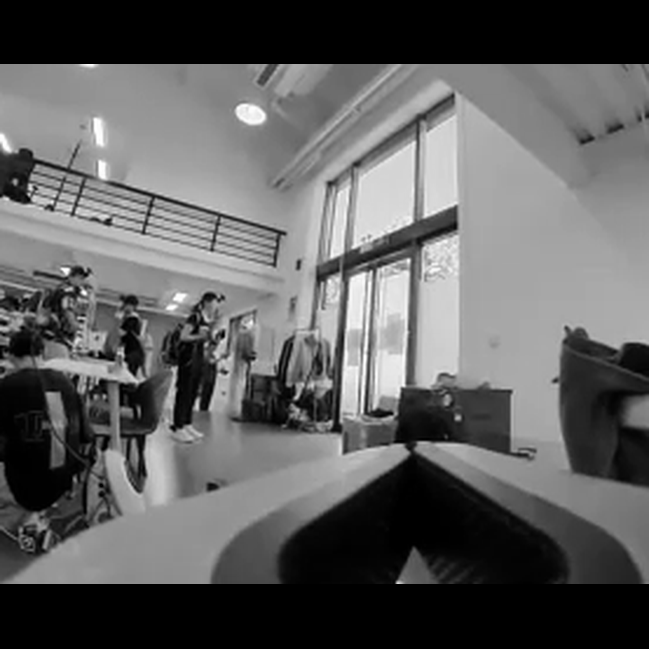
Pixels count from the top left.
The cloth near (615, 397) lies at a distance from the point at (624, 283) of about 2.42 metres.
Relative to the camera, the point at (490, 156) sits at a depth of 2.90 metres.
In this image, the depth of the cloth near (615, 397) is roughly 0.18 metres.
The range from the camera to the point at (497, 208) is 2.79 metres.
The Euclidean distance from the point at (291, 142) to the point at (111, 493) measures 7.12 metres.
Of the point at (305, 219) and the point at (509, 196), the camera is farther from the point at (305, 219).
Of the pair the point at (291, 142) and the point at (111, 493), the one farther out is the point at (291, 142).
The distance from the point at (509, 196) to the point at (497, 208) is 0.15 metres.
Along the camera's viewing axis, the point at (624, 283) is 1.79 metres out.
